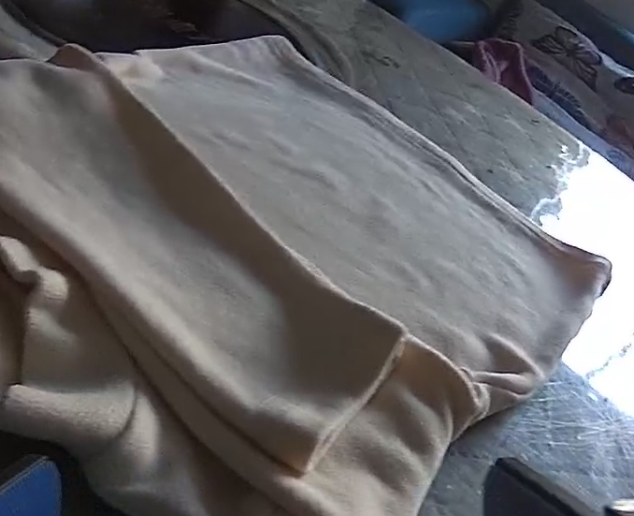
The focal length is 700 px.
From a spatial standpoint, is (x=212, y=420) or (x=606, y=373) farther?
(x=606, y=373)

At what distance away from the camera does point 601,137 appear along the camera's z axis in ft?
5.624

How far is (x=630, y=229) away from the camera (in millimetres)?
529

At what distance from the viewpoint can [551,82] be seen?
1.715m

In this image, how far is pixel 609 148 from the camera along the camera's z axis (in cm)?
166.2

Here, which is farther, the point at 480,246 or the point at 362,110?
the point at 362,110

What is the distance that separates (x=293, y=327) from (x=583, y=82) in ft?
5.691

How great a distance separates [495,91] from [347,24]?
0.527 ft

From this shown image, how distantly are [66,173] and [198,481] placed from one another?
0.434ft

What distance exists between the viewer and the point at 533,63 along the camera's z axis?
1734mm

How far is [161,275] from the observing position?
0.750ft

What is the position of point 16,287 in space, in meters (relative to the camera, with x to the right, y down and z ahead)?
(-0.087, 0.008, 0.189)

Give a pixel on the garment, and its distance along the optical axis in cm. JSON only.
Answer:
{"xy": [234, 247], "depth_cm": 25.8}

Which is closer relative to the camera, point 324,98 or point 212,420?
point 212,420

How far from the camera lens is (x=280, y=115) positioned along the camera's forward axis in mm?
388

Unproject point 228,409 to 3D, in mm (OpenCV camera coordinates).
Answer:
(-24, 42, 188)

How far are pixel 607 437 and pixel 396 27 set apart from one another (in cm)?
52.2

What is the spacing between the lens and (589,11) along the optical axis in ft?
5.907
